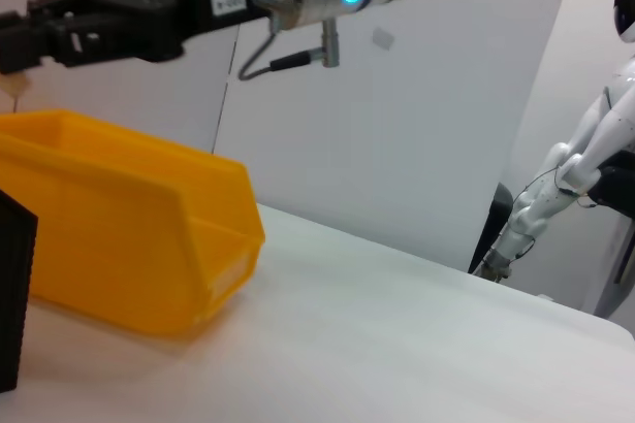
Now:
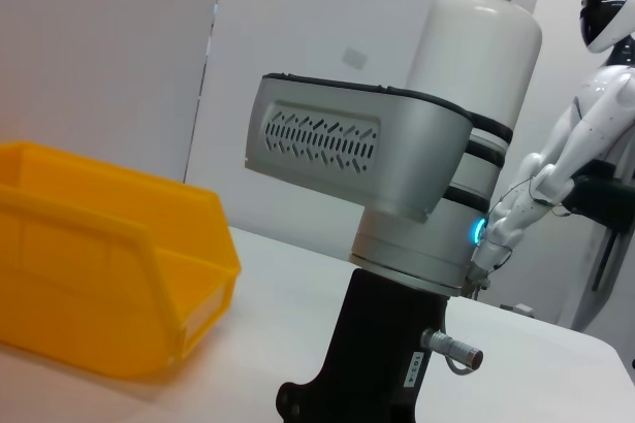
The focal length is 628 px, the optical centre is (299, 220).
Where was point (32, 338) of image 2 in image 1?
[68, 294]
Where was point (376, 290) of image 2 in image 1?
moved
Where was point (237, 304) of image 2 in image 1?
[261, 274]
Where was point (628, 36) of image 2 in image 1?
out of view
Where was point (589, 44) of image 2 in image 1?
[621, 34]
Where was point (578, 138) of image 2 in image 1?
[607, 128]
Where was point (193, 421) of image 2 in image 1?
[217, 376]
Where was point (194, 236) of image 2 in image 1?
[222, 206]
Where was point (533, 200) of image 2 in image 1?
[558, 190]
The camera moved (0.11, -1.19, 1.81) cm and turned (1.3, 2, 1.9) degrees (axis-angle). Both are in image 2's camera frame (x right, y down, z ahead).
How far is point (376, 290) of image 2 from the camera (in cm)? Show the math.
Match in image 1: it moved, so can't triangulate
Depth ≈ 30.6 cm
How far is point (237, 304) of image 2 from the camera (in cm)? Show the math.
Match in image 1: (261, 274)
Lens distortion: small
Without the rotation = (261, 274) rotated by (-1.3, -2, -1.9) degrees = (241, 290)
Disparity in y = 290 - 304 = -14 px
Pixels from centre = 290 - 220 = 70 px
Depth = (focal length · move down - pixels from centre · move ahead) / disparity = (628 · (-1.19) - 70 · 1.81) / (-14) = (-747.32 - 126.7) / (-14) = -874.02 / (-14) = 62.4 cm
